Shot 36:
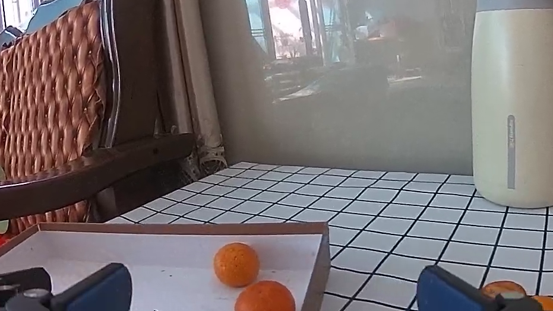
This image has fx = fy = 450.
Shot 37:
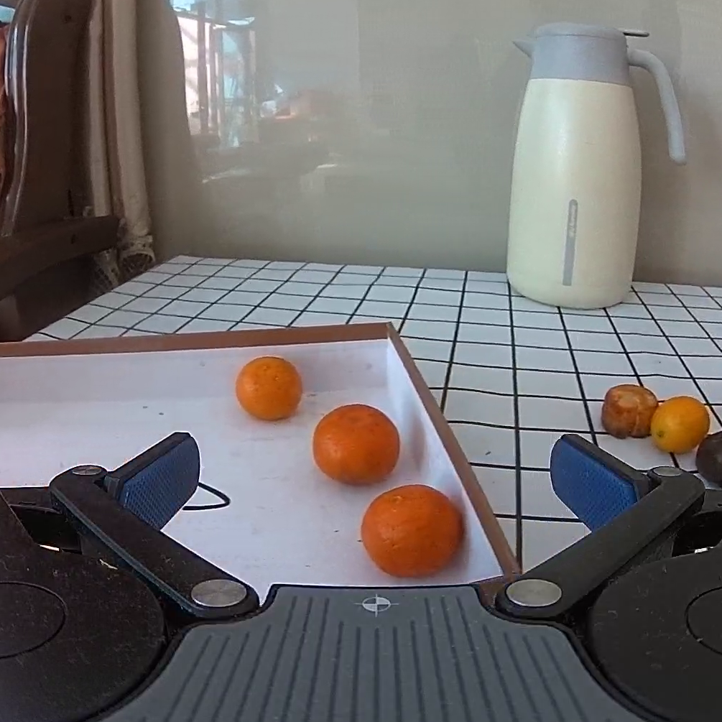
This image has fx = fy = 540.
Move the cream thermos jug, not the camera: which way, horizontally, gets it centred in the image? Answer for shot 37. left
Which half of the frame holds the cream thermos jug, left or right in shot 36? right
